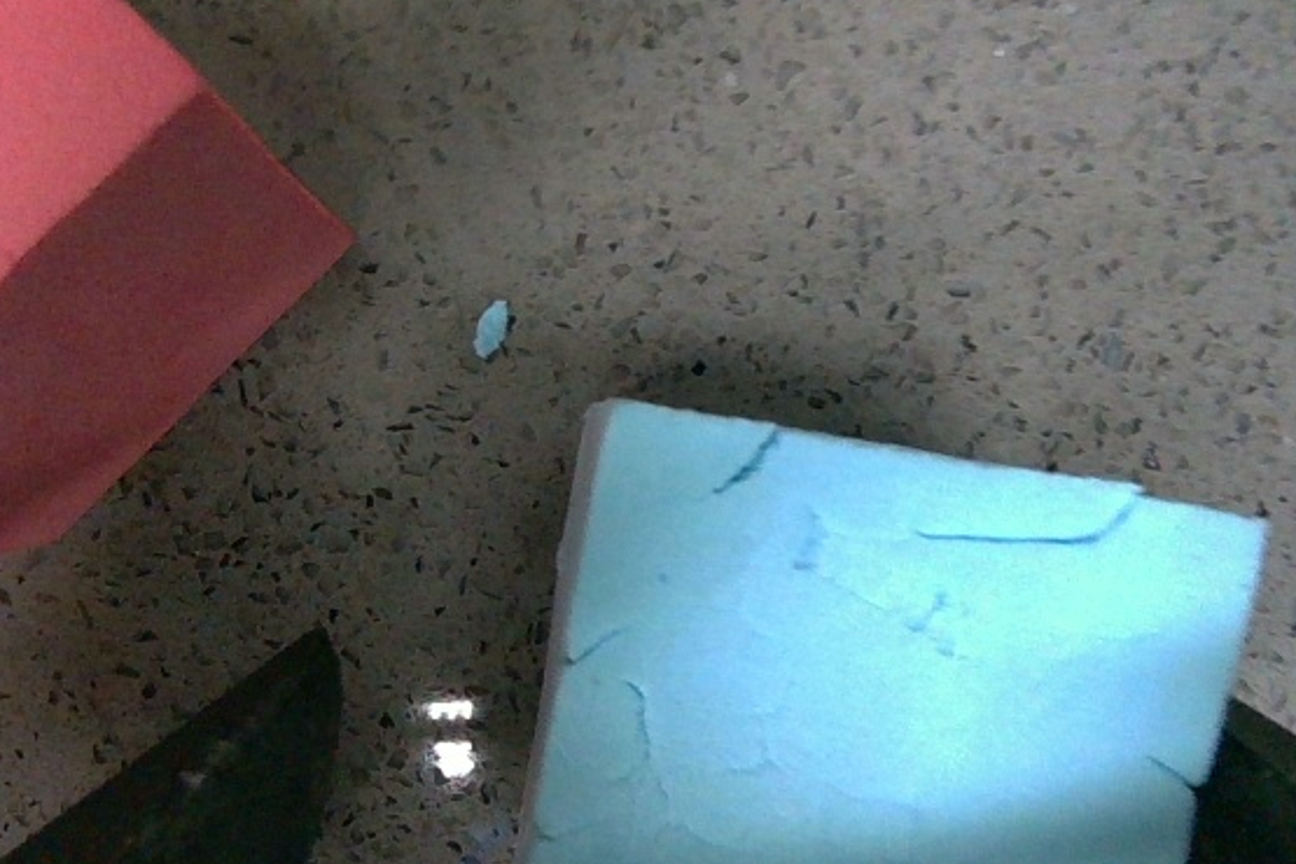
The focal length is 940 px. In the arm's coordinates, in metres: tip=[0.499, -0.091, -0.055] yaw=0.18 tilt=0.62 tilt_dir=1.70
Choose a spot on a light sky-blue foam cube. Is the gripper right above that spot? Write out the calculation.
Light sky-blue foam cube: at (872, 746)
Going straight down, the gripper lands at: (730, 670)
Gap right in the image: about 0.008 m
Gap up in the image: about -0.004 m
Image right, in the arm's axes = (cos(yaw), sin(yaw)) = (cos(0.18), sin(0.18)) = (0.984, 0.179)
Image up, in the arm's axes = (-sin(yaw), cos(yaw)) = (-0.179, 0.984)
Move = gap right * image right + gap up * image up = 0.008 * (0.984, 0.179) + (-0.004) * (-0.179, 0.984) = (0.009, -0.003) m
Goal = tip + move = (0.499, -0.091) + (0.009, -0.003) = (0.508, -0.094) m
Distance to move = sqrt(0.009^2 + (-0.003)^2) = 0.009 m
Lined up (within 0.02 m)? 0.009 < 0.02, so yes
